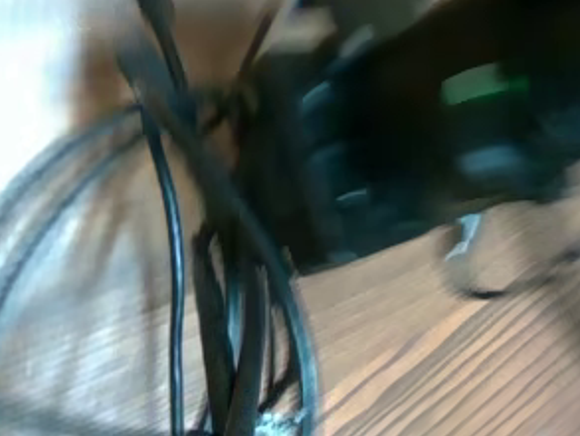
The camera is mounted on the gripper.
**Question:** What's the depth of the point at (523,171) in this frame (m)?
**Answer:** 0.170 m

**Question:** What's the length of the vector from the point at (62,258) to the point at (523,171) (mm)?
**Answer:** 162 mm

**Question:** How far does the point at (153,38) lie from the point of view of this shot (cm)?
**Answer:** 25.8 cm

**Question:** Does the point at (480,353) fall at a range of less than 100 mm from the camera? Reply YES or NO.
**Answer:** NO

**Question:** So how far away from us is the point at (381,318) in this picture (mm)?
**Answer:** 314 mm

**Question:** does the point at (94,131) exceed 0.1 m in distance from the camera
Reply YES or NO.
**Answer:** YES

